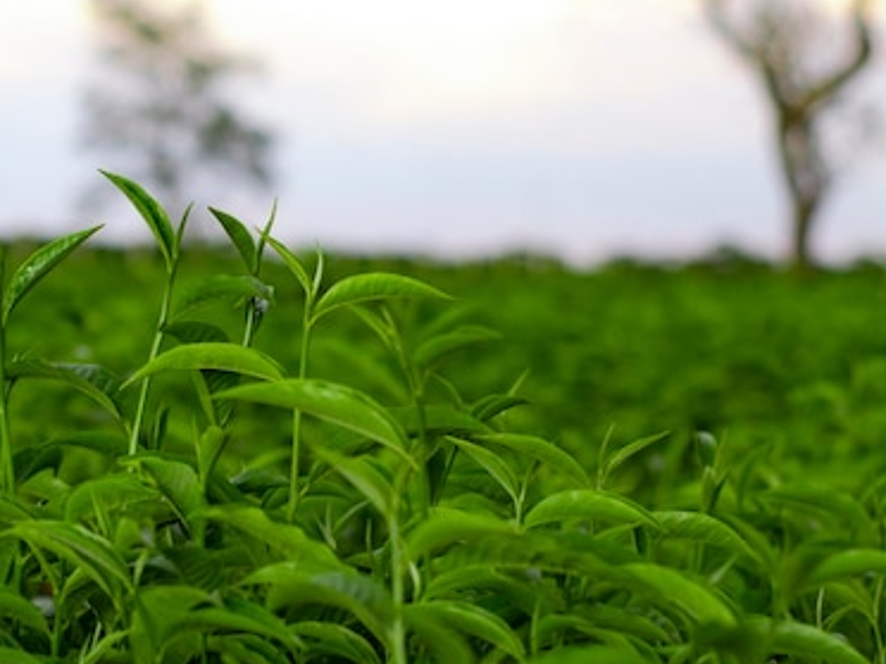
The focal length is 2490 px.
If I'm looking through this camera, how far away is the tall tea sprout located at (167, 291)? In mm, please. approximately 938mm
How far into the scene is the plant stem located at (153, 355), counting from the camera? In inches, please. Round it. approximately 37in
